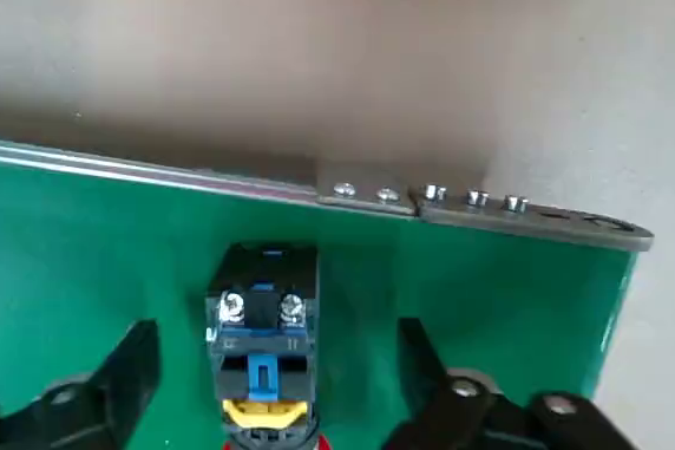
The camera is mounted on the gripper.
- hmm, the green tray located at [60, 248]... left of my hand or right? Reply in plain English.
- The green tray located at [60, 248] is positioned to the gripper's left.
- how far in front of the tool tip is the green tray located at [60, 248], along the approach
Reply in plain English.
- The fingertips would draw level with the green tray located at [60, 248] after a forward move of 0.010 meters.
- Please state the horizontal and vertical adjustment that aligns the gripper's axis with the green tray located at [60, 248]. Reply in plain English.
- In gripper coordinates, pointing the fingers straight at the green tray located at [60, 248] calls for a shift of 0.080 meters left and 0.025 meters up.
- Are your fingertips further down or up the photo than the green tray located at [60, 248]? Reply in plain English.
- In the photo, the fingertips appear further down.
